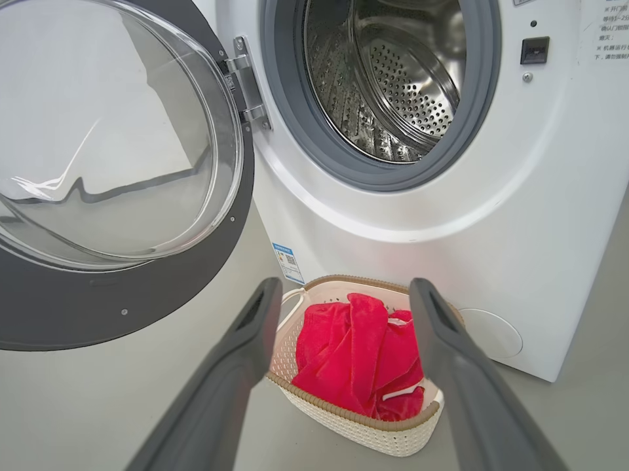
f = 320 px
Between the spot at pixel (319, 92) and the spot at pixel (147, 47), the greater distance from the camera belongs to the spot at pixel (319, 92).
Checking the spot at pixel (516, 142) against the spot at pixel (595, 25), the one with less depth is the spot at pixel (595, 25).
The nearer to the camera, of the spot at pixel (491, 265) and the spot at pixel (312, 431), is the spot at pixel (491, 265).
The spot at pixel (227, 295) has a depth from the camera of 34.9 inches.
